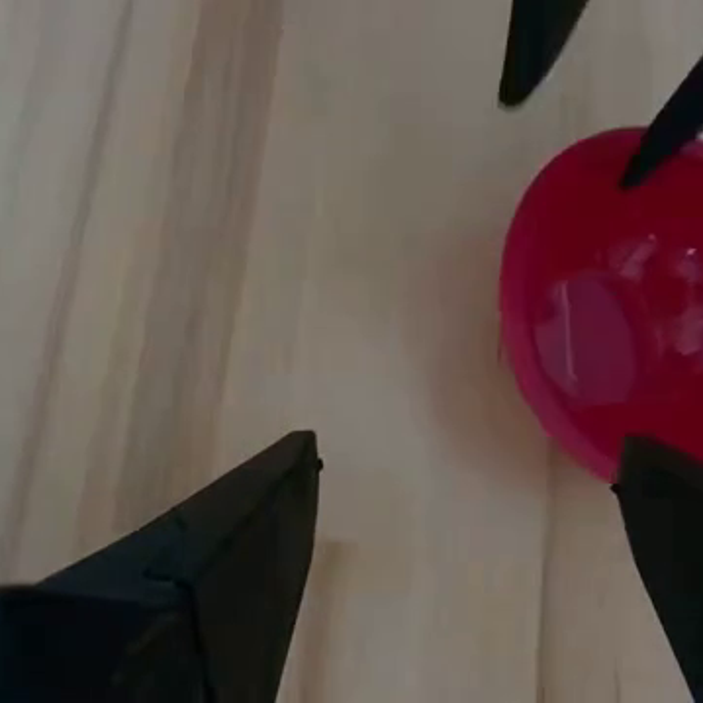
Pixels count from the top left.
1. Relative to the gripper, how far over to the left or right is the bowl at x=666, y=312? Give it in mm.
right by 79 millimetres
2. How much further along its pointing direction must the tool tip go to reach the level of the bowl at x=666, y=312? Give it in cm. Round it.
13 centimetres
